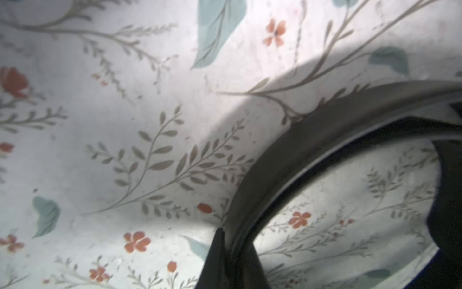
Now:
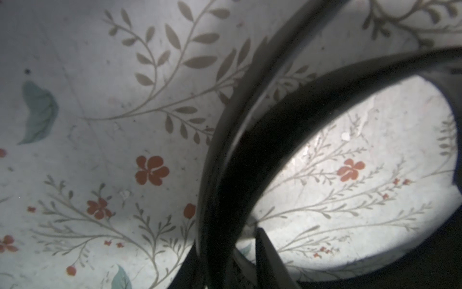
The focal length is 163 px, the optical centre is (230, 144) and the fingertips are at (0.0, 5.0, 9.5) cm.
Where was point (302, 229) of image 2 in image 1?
[270, 268]
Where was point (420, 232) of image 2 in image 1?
[375, 257]
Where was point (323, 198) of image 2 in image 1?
[281, 242]
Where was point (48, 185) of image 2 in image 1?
[57, 262]
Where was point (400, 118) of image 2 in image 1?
[331, 177]
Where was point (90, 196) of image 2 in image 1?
[91, 266]
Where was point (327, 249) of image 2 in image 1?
[295, 280]
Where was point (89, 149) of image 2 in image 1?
[86, 233]
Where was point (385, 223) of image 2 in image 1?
[341, 254]
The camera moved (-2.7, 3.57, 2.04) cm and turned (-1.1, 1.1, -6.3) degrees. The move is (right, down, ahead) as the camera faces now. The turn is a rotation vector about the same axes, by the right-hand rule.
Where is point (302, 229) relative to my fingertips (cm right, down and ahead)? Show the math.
Match in image 1: (270, 268)
Lens distortion: small
Without the rotation = (270, 268) rotated by (1.1, -1.1, 6.3) degrees = (253, 266)
Disparity in x = 253 - 302 = -49 px
Pixels from centre = 253 - 230 = 23 px
Depth = (focal length * move right - pixels from centre * move ahead) / disparity = (163 * (-2.7) - 23 * 2.04) / (-49) = (-440.1 - 46.92) / (-49) = -487.02 / (-49) = 9.9 cm
Right of the camera: about 4.4 cm
Down from the camera: about 4.9 cm
Offset = (right, down, depth) - fingertips = (4.4, 4.9, 9.9) - (0.0, 5.0, 9.5) = (4.4, -0.1, 0.4) cm
Is that point where the fingertips would close? maybe
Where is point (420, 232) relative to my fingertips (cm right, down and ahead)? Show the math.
Match in image 1: (375, 257)
Lens distortion: small
Without the rotation = (375, 257) rotated by (1.1, -1.1, 6.3) degrees = (355, 265)
Disparity in x = 355 - 420 = -65 px
Pixels from centre = 355 - 230 = 125 px
Depth = (focal length * move right - pixels from centre * move ahead) / disparity = (163 * (-2.7) - 125 * 2.04) / (-65) = (-440.1 - 255) / (-65) = -695.1 / (-65) = 10.7 cm
Right of the camera: about 12.5 cm
Down from the camera: about 5.5 cm
Offset = (right, down, depth) - fingertips = (12.5, 5.5, 10.7) - (0.0, 5.0, 9.5) = (12.5, 0.5, 1.2) cm
Is that point where the fingertips would close? no
